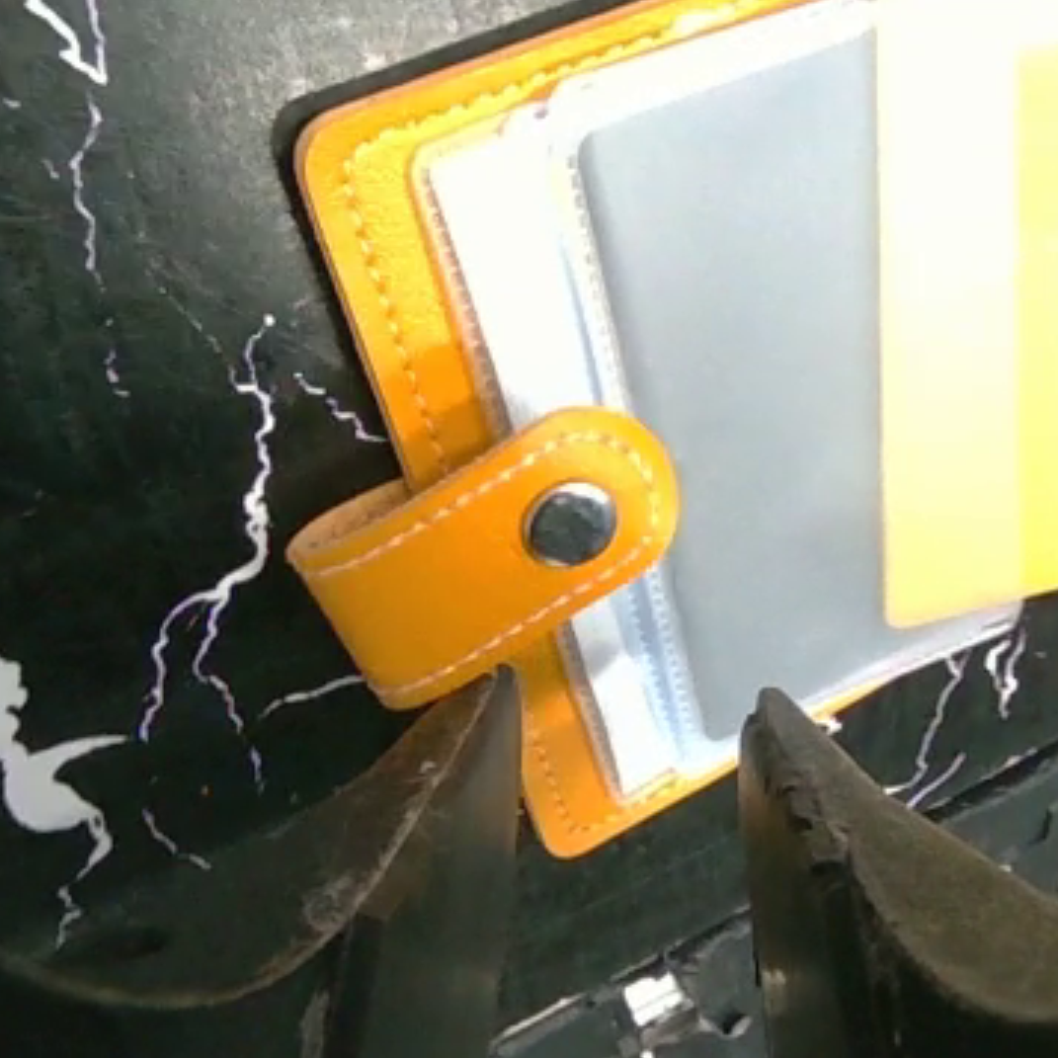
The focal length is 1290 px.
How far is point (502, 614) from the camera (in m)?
0.13
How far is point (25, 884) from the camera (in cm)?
14.1
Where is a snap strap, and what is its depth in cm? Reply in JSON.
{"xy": [481, 552], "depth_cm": 12.9}
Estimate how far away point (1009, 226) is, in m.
0.15
